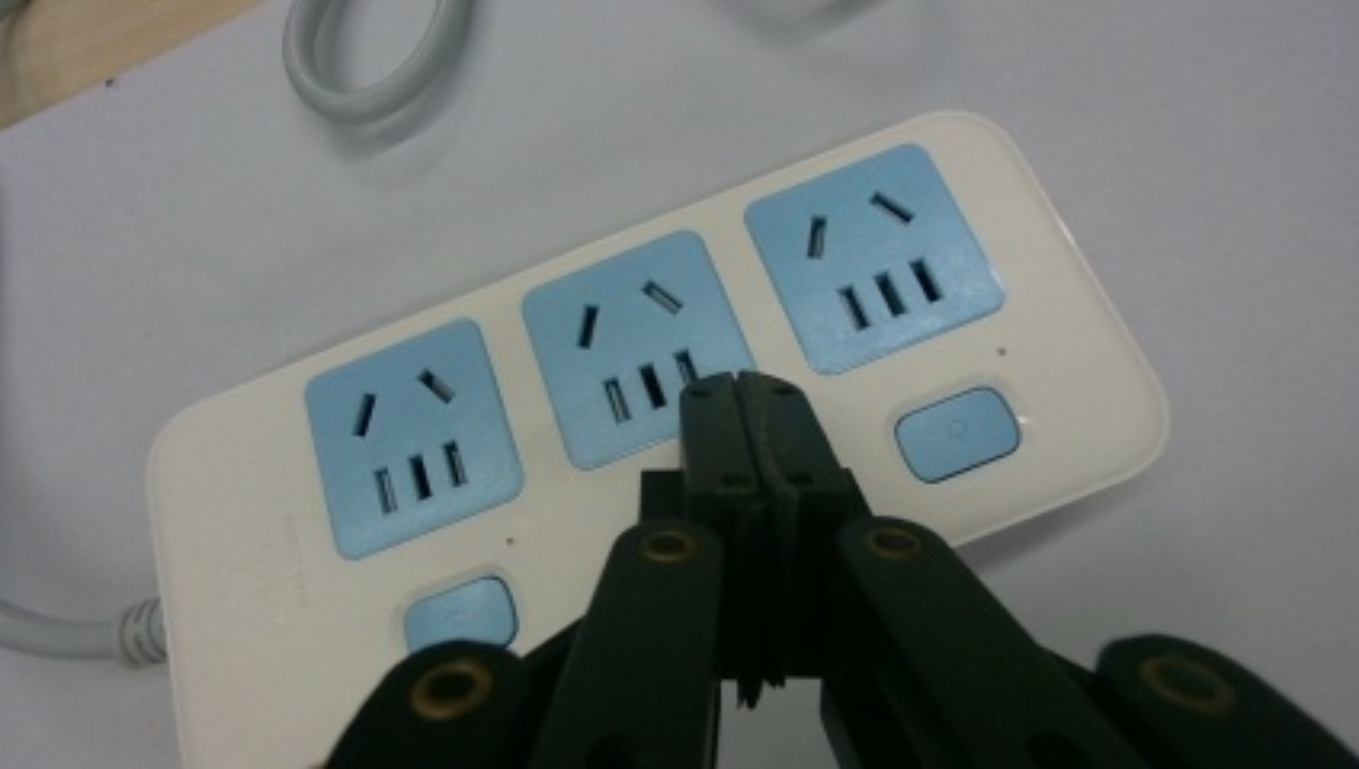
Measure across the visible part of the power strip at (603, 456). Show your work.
Physical span ~ 16.5 cm
Edge pixels: (167, 620), (1092, 273)
Span in the image = sqrt((1092 - 167)**2 + (620 - 273)**2) = 988 px
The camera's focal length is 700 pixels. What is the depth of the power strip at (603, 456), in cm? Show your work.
Distance = focal length * physical span / span in the image = 700 * 16.5 / 988 = 11.7 cm
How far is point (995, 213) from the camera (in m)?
0.118
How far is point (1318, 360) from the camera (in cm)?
13.4
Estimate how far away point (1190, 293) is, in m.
0.140
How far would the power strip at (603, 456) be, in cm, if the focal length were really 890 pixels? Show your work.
Distance = focal length * physical span / span in the image = 890 * 16.5 / 988 = 14.9 cm
